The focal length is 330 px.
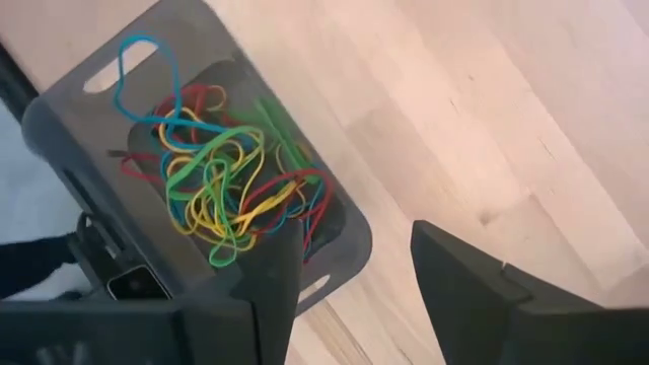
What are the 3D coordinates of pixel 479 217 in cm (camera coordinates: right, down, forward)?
(12.6, 2.9, 26.6)

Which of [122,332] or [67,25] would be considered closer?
[122,332]

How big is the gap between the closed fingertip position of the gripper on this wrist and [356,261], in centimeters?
16.9

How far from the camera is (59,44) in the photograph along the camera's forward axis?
10.60 inches

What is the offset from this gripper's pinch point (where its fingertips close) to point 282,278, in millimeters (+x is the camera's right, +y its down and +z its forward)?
(-20, 3, -35)

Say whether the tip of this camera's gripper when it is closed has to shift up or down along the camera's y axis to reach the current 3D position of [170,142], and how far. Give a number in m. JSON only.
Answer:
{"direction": "up", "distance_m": 0.046}

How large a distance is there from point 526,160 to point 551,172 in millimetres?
22

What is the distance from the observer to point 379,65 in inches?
10.33

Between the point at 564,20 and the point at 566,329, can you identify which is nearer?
the point at 566,329

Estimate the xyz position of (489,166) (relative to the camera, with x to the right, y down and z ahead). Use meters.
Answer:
(0.133, -0.012, 0.264)

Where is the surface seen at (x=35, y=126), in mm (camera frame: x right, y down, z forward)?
(-174, -34, 197)

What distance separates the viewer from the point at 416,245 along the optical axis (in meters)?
0.100

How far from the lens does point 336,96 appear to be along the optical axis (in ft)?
0.869

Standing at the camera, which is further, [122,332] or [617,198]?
[617,198]

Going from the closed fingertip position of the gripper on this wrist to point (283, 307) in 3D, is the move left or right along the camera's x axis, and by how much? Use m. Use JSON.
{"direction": "left", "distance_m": 0.020}

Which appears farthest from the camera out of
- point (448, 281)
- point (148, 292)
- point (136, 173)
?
point (136, 173)

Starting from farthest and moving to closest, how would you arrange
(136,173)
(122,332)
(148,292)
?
(136,173)
(148,292)
(122,332)

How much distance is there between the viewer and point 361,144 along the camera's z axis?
10.47 inches

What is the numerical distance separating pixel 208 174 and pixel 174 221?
0.240 ft

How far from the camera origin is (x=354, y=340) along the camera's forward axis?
27.5 centimetres

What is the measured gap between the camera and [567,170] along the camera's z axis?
26.2cm

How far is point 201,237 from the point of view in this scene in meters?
0.274

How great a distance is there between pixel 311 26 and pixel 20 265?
300 mm

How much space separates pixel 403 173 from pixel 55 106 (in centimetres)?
24.3

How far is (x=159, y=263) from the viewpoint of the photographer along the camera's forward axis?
0.906ft

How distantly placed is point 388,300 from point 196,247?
0.545 feet

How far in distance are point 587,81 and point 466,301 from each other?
0.277 m
